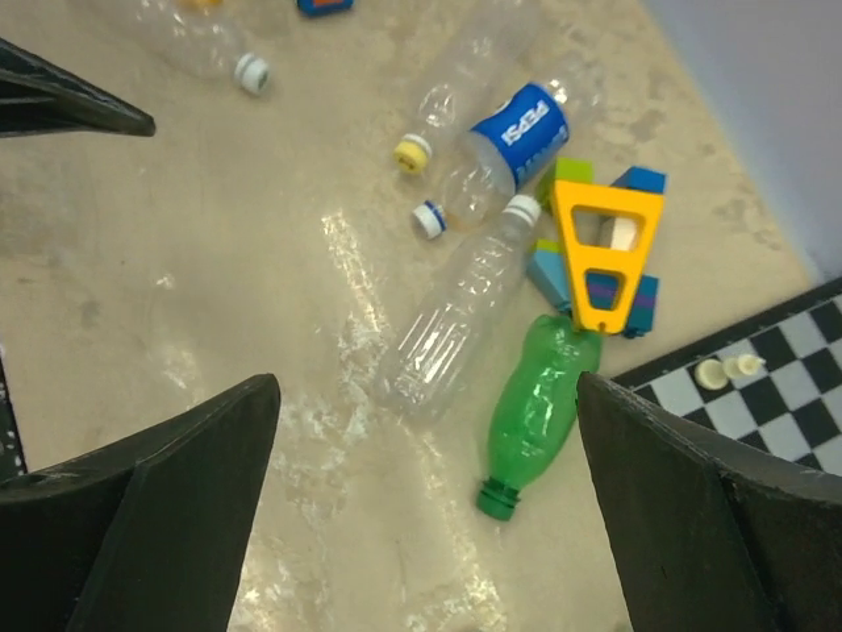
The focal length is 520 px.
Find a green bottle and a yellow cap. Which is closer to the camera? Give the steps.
Green bottle: pixel (533, 420), depth ≈ 38.7 cm
Yellow cap: pixel (411, 154), depth ≈ 44.2 cm
Comparison: 38.7 < 44.2
Closer: green bottle
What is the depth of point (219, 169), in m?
0.466
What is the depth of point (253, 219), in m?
0.458
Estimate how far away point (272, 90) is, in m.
0.494
